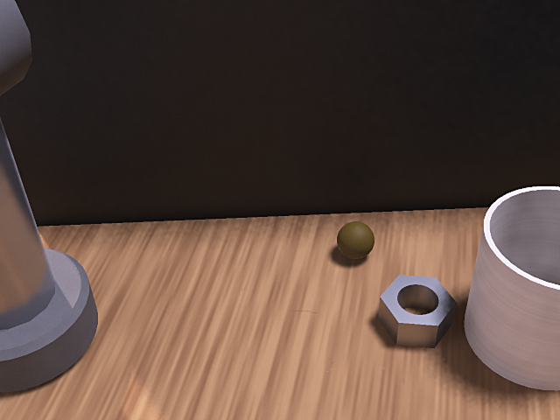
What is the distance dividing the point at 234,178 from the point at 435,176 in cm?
13.9

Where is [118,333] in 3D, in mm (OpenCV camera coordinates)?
(-98, 75, 437)

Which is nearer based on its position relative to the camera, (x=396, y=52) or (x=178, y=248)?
(x=396, y=52)

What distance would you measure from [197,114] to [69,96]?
0.262 ft

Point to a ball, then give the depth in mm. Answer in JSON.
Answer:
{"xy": [355, 240], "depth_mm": 463}

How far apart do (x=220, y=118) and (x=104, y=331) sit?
0.152 metres

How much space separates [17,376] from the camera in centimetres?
39.5

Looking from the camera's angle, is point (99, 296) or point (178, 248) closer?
point (99, 296)

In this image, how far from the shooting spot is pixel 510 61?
0.440m

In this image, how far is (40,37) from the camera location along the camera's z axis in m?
0.421

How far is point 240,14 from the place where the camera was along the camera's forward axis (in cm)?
41.6

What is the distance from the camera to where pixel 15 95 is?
0.446 meters

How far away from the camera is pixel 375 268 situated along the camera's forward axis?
473 millimetres

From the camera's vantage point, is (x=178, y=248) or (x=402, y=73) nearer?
(x=402, y=73)

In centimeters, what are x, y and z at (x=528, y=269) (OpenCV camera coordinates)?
(15.5, 3.7, 44.7)

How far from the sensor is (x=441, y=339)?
1.396ft

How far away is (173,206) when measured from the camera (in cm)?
50.7

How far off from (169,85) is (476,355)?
24.6cm
